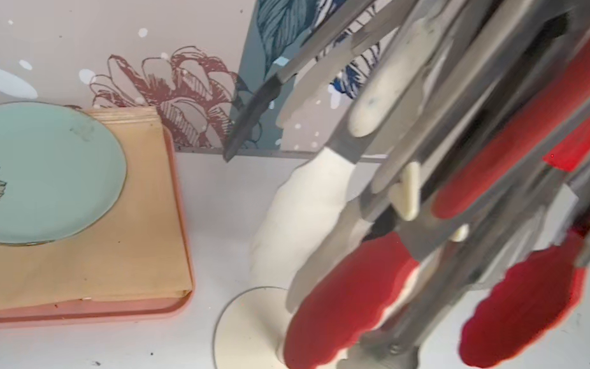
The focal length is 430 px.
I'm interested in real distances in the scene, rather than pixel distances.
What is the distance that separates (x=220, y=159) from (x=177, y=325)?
0.24 meters

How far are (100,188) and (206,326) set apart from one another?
0.591ft

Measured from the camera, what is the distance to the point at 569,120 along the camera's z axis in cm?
16.6

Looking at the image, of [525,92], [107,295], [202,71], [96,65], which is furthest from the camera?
[202,71]

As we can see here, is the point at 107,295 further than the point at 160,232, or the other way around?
the point at 160,232

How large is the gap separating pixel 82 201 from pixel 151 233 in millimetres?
80

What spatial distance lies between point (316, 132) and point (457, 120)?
1.598 ft

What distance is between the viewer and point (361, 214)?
0.23 m

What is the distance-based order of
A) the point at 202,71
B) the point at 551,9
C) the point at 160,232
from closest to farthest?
1. the point at 551,9
2. the point at 160,232
3. the point at 202,71

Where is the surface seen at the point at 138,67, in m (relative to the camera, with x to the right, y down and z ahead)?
(-0.194, -0.134, 0.508)

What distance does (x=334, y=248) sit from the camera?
232 millimetres

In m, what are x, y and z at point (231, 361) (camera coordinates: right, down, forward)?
(-0.061, 0.155, 0.389)

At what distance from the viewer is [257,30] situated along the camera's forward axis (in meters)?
0.54

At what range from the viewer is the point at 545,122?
168 mm

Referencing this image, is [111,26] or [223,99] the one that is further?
[223,99]

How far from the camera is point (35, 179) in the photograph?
0.42 metres

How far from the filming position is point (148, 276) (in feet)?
1.31

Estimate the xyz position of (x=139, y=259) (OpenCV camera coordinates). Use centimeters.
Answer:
(-15.8, 7.1, 40.9)

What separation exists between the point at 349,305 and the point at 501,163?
0.08 metres

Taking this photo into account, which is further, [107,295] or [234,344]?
[234,344]

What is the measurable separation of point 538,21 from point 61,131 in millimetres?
466

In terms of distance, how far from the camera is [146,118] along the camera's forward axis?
0.53m

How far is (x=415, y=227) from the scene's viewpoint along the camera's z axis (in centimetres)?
19.3
